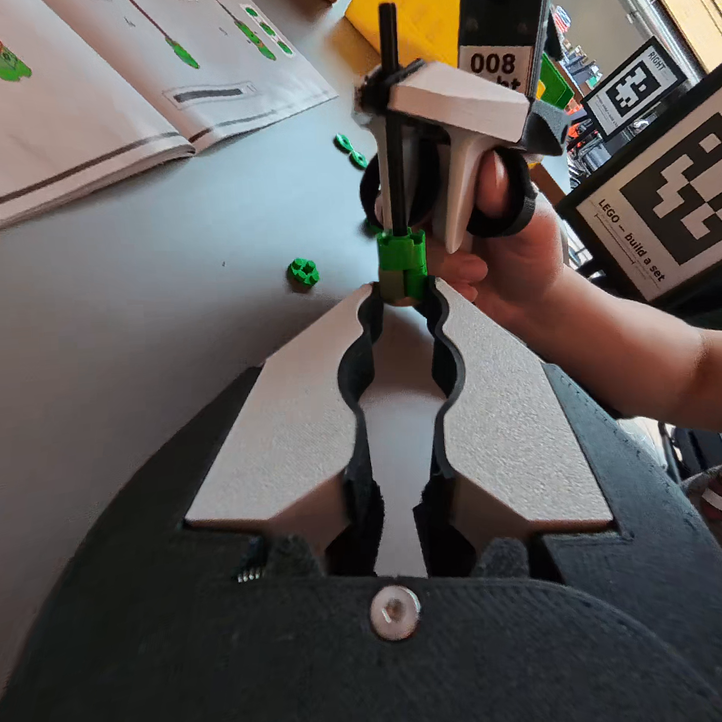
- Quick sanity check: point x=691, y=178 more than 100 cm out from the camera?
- No
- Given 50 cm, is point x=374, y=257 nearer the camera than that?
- Yes
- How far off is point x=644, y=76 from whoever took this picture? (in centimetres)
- Approximately 133.8 cm
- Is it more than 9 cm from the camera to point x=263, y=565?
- No
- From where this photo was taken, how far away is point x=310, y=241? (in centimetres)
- Approximately 23.2 cm
